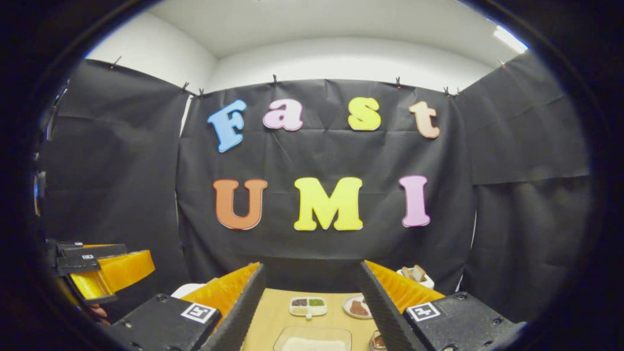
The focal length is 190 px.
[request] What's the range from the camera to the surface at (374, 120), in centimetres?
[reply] The depth is 105.4 cm.
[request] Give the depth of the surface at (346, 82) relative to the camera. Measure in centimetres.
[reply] Looks like 112.3 cm.
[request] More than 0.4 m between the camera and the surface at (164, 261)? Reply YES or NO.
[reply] YES
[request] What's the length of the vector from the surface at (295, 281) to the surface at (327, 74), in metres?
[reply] I'd say 1.658 m.
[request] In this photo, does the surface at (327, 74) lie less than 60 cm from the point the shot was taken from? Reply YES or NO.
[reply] NO
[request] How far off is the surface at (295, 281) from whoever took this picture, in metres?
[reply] I'd say 0.859 m.
